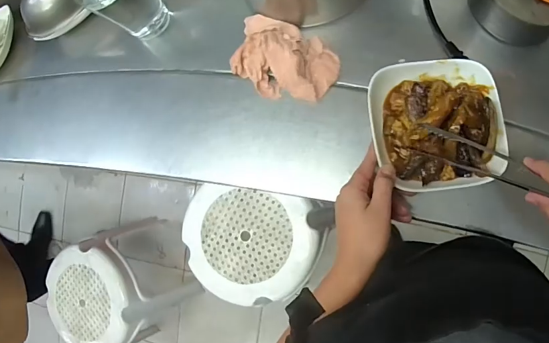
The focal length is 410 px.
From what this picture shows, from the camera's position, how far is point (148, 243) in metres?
1.408

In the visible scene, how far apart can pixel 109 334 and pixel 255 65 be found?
81.4 centimetres

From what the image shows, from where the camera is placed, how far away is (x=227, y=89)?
0.528 m

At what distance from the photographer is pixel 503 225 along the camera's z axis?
1.390 feet

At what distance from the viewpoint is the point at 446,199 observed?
45.6 cm

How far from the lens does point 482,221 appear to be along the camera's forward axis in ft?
1.430

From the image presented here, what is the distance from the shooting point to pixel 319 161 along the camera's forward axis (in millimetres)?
494

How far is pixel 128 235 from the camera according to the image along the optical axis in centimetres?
141.3

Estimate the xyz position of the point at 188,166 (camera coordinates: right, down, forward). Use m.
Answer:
(-0.115, -0.010, 0.542)

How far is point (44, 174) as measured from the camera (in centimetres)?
149.7

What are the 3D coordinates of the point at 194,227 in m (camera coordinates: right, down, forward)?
(-0.185, 0.122, 0.925)

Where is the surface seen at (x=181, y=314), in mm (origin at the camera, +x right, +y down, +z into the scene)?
(-356, 508, 1419)

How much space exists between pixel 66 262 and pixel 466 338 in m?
1.053

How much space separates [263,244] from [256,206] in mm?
84

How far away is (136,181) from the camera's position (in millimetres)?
1423

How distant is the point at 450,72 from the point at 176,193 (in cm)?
116.7
